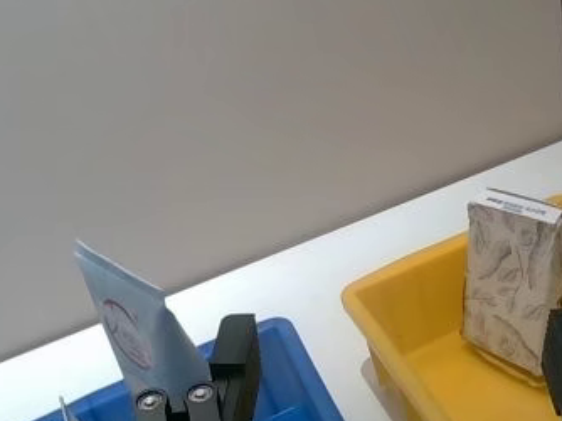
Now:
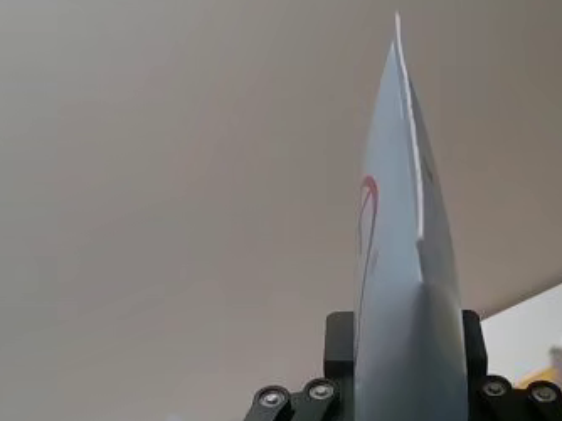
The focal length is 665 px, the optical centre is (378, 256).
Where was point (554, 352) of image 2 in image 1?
[470, 209]
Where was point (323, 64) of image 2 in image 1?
out of view
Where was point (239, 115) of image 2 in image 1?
out of view
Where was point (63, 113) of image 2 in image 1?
out of view
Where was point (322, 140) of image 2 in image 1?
out of view
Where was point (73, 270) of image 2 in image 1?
out of view
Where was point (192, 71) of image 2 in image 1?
out of view
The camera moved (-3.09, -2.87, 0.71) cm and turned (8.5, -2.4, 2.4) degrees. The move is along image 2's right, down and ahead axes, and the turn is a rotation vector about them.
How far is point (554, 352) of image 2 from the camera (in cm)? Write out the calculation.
Same point in image 1: (470, 209)
Lens distortion: small
Without the rotation = (470, 209) rotated by (-8.5, 2.4, -2.4) degrees = (499, 303)
Shift in x = 499 - 554 = -55 px
Pixels from centre = 499 - 378 = 121 px
Depth = (focal length × move right - pixels from centre × move ahead) / shift = (665 × (-3.09) - 121 × 0.71) / (-55) = (-2054.85 - 85.91) / (-55) = -2140.76 / (-55) = 38.9 cm
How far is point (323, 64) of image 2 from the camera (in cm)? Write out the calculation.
Same point in image 1: out of view, so can't triangulate
Depth ≈ 51.4 cm
